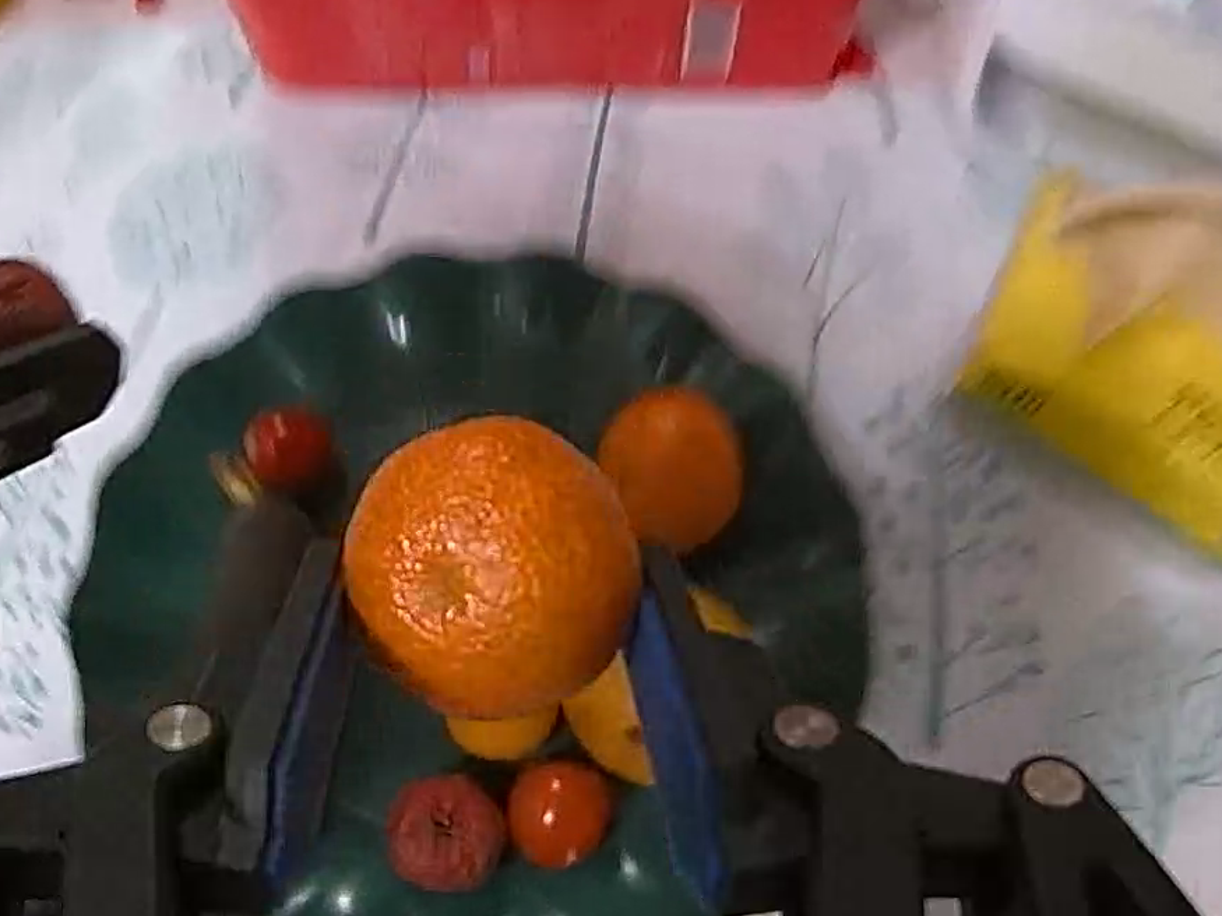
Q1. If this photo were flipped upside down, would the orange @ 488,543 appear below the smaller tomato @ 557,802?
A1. Yes

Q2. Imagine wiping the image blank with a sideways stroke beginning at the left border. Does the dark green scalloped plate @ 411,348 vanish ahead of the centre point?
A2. Yes

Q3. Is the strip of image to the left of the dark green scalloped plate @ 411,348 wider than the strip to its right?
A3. No

